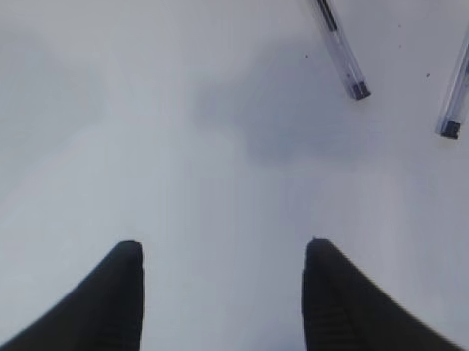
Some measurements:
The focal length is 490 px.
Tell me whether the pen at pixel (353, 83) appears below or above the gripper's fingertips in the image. Above
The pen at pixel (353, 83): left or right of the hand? Right
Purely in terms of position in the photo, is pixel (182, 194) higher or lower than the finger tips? Higher
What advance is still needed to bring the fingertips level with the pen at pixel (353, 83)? 0.161 m
